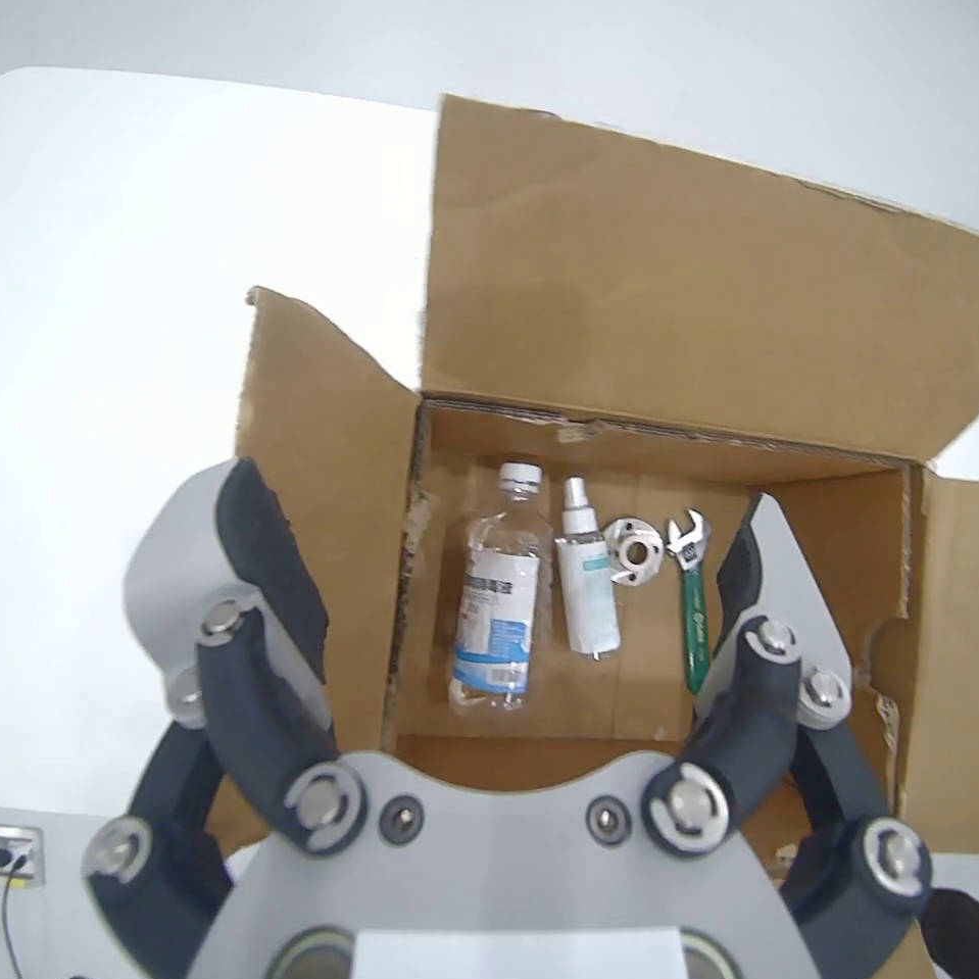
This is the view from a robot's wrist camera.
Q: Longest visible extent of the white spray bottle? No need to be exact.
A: 0.14 metres
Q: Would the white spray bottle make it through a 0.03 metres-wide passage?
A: no
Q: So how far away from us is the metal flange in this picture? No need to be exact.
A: 0.41 metres
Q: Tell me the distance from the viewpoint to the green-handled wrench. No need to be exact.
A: 0.41 metres
